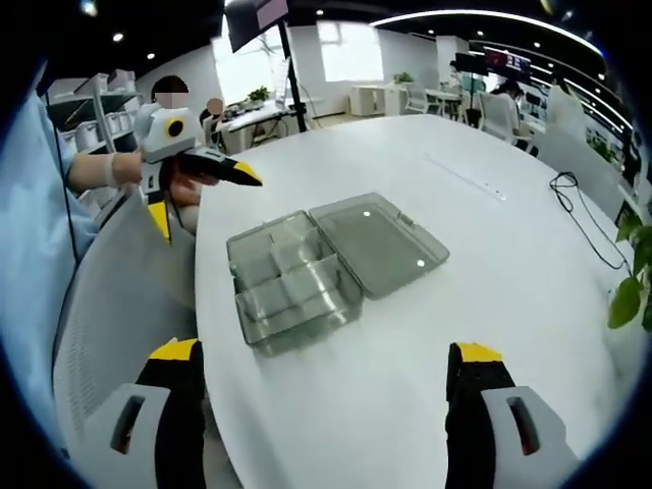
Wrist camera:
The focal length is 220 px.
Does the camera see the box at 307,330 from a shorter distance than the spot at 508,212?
Yes
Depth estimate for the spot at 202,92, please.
About 300.6cm
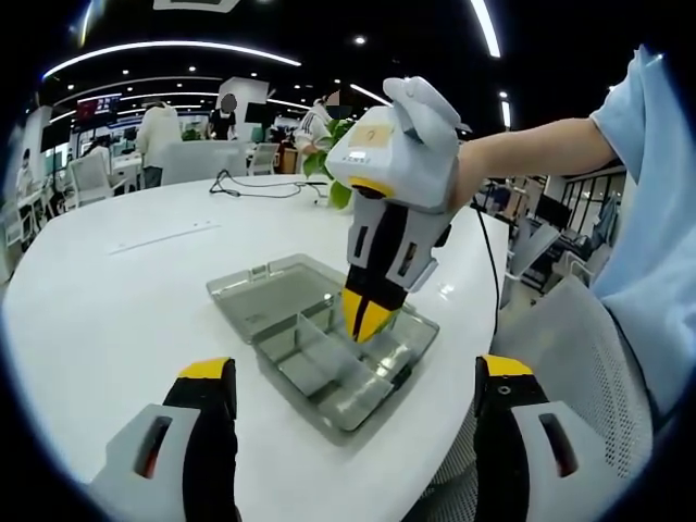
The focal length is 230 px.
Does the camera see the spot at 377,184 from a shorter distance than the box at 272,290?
Yes
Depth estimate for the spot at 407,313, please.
About 25.5cm
